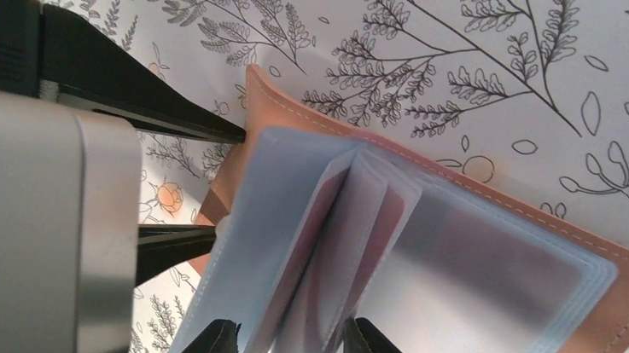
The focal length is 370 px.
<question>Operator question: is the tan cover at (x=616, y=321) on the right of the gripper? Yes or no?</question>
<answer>yes</answer>
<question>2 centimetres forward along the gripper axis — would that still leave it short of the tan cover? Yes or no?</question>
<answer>no</answer>
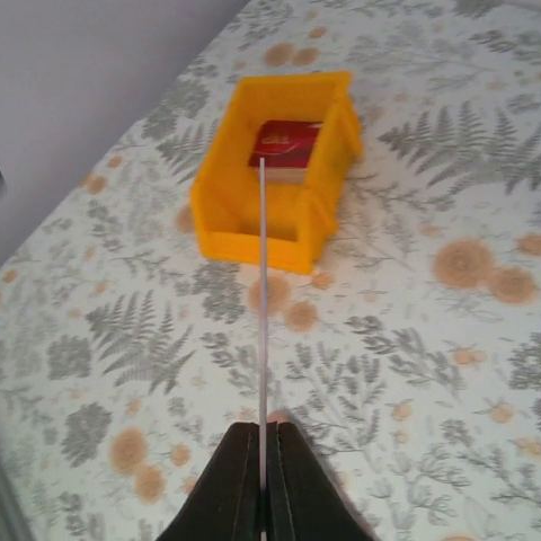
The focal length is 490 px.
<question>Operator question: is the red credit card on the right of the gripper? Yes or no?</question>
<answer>yes</answer>
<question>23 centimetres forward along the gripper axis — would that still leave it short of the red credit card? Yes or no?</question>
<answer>yes</answer>
